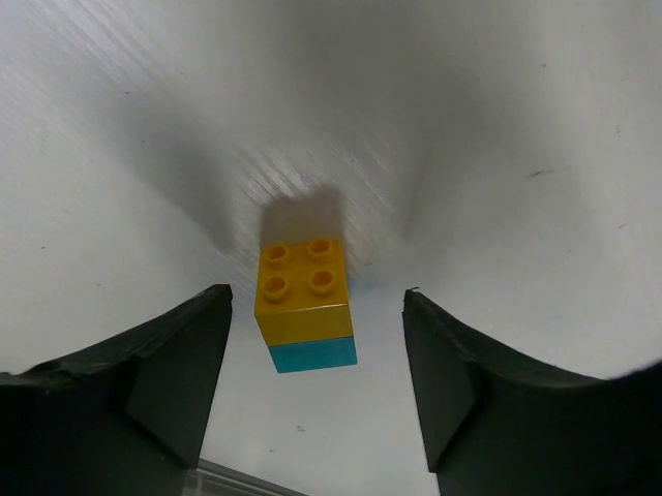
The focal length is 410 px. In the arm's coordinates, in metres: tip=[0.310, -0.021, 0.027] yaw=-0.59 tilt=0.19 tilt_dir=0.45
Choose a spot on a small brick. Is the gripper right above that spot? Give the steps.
Small brick: pixel (305, 300)
Spot straight below the gripper: (314, 297)
Offset right in the picture ≈ -0.004 m
Offset up in the picture ≈ 0.009 m
Picture right, in the arm's axes = (cos(yaw), sin(yaw)) = (cos(-0.59), sin(-0.59)) = (0.831, -0.556)
Picture up, in the arm's axes = (-sin(yaw), cos(yaw)) = (0.556, 0.831)
Move = offset right × picture right + offset up × picture up = -0.004 × (0.831, -0.556) + 0.009 × (0.556, 0.831) = (0.002, 0.010) m
New position = tip + move = (0.310, -0.021) + (0.002, 0.010) = (0.312, -0.011) m
Length of the move = √(0.002² + 0.010²) = 0.010 m
Lined up (within 0.02 m)? 0.010 < 0.02, so yes
